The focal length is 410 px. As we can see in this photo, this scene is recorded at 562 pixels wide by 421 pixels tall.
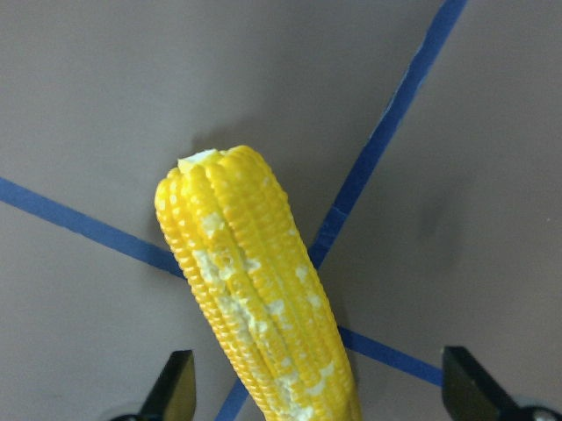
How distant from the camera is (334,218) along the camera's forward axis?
0.656ft

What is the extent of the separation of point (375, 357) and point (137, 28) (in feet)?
0.651

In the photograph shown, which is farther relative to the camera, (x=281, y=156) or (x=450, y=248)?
(x=450, y=248)

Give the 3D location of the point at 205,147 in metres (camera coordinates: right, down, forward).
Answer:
(-0.035, -0.029, 0.185)

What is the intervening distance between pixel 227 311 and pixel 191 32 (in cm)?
11.7

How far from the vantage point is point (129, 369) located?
0.207 meters

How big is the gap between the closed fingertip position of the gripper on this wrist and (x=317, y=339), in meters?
0.007

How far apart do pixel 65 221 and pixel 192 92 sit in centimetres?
8.2

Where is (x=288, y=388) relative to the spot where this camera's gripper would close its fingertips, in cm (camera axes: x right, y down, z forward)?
(-1.0, 1.3, 0.2)

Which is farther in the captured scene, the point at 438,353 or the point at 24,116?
the point at 438,353

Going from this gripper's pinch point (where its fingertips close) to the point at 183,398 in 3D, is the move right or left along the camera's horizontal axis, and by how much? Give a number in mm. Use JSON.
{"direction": "left", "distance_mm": 45}

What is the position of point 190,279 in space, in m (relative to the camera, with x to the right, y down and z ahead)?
(-0.036, 0.026, 0.156)

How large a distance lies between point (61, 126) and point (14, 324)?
9.8 cm

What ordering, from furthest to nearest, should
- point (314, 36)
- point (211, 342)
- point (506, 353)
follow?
1. point (506, 353)
2. point (211, 342)
3. point (314, 36)

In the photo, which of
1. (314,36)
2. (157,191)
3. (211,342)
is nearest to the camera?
(157,191)

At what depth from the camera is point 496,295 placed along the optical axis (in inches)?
8.72

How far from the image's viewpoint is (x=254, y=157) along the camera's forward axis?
154 millimetres

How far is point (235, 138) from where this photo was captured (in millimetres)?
186

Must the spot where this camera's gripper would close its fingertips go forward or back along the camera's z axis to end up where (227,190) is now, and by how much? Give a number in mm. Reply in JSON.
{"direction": "back", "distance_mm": 19}

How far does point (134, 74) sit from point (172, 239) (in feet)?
0.251

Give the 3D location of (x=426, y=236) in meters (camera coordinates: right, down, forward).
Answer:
(0.073, 0.012, 0.208)

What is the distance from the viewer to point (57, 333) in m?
0.198

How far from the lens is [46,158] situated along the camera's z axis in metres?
0.178

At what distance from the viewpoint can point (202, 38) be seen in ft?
0.571

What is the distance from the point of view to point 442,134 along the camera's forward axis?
196mm

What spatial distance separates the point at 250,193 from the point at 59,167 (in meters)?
0.095

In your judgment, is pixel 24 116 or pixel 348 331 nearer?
pixel 24 116
